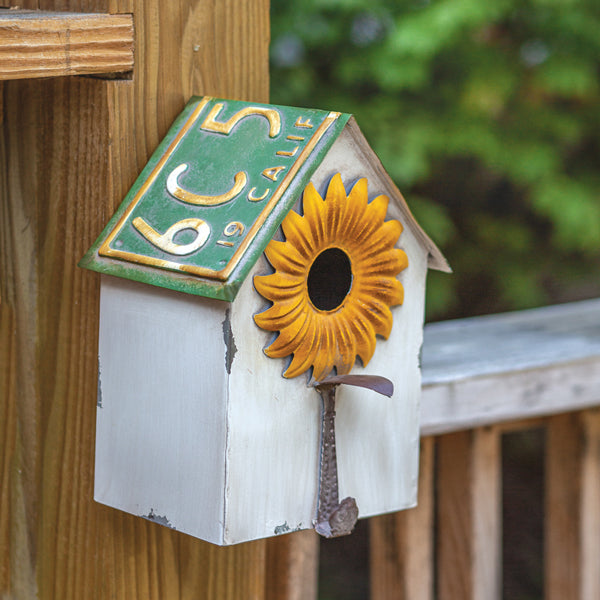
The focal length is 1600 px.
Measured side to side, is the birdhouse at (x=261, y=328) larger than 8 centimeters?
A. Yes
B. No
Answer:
A
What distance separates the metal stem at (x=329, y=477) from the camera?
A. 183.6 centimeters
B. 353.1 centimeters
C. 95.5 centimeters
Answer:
C
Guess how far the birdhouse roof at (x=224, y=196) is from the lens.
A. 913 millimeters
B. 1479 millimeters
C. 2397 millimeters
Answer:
A
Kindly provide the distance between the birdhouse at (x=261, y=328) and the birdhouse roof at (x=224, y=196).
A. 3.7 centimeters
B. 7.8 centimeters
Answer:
B
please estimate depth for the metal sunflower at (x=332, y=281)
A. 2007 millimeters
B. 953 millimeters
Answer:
B
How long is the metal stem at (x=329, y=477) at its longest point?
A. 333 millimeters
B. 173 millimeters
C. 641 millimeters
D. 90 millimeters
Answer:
D
